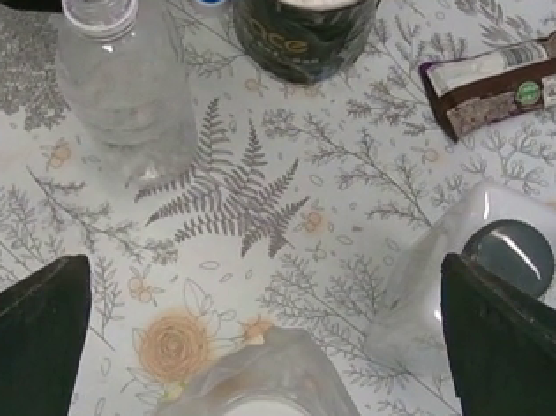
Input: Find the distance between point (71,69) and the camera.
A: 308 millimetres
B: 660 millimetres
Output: A: 308 millimetres
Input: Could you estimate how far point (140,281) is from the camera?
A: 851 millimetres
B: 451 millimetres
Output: B: 451 millimetres
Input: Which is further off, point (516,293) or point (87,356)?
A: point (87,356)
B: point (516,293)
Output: A: point (87,356)
